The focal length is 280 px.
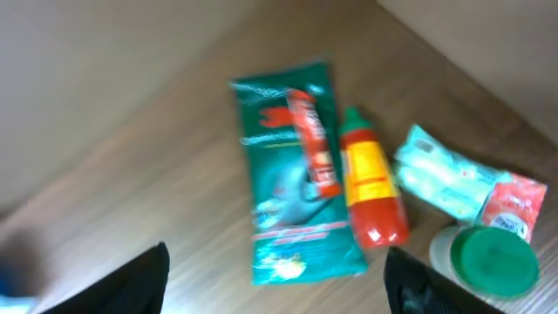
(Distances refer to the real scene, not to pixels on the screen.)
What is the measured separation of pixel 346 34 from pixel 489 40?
0.191 m

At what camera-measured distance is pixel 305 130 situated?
1.309 ft

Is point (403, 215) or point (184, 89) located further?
point (184, 89)

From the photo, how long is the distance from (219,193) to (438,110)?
1.102ft

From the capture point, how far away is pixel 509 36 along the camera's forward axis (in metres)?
0.327

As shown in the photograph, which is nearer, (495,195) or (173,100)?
(495,195)

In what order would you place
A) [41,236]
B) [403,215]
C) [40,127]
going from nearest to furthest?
[403,215]
[40,127]
[41,236]

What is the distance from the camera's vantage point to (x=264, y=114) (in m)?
0.417

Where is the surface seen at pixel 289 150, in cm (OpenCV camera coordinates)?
(1.8, -0.8, 39.8)

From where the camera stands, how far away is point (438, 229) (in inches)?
14.18

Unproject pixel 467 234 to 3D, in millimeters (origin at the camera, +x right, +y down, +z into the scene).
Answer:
(192, 78, 281)

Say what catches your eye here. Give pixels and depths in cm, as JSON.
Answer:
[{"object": "white tub", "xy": [488, 261], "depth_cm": 26.7}, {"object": "flat dark-green foil packet", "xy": [292, 182], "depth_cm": 38.6}, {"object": "slim red tube", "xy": [313, 143], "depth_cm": 39.1}, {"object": "small red sachet", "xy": [509, 205], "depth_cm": 32.8}, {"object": "pale-green soft pack", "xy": [441, 178], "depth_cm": 34.5}, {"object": "red squeeze bottle", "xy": [370, 188], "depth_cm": 32.8}]

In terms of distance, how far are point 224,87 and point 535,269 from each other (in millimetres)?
435

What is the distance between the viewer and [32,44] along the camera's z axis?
29.5cm

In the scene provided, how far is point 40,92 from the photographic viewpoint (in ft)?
1.110

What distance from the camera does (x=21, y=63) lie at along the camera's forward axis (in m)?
0.301

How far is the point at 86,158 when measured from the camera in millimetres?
458

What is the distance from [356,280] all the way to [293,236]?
0.317 ft
